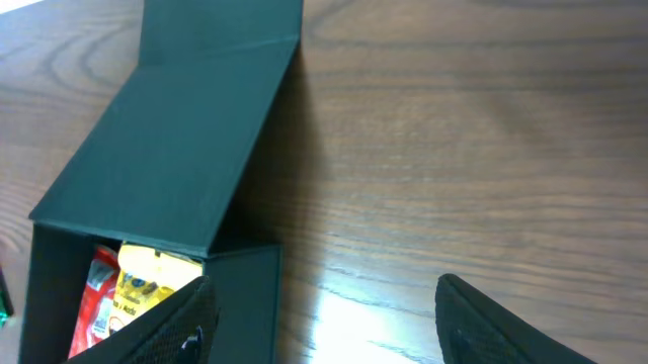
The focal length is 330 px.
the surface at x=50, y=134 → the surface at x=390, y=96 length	445 millimeters.
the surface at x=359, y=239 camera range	230 millimeters.
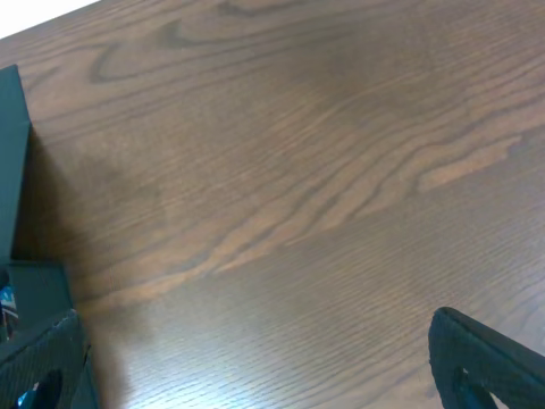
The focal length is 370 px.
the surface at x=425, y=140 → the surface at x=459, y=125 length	39 millimeters.
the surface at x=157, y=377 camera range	353 millimeters.
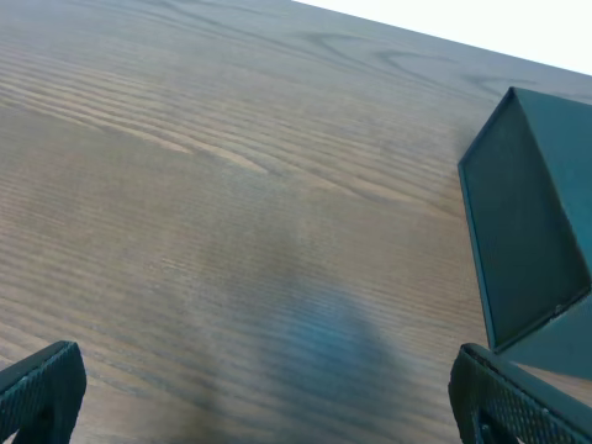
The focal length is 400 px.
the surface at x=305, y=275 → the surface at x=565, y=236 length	144 millimeters.
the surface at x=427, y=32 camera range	573 millimeters.
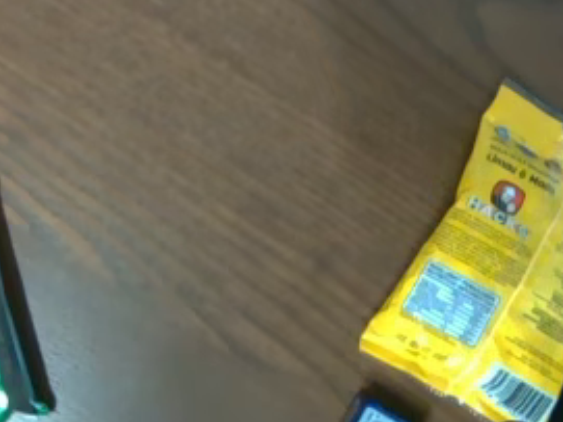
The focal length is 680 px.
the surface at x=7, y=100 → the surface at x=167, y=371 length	182 millimeters.
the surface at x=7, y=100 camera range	376 millimeters.
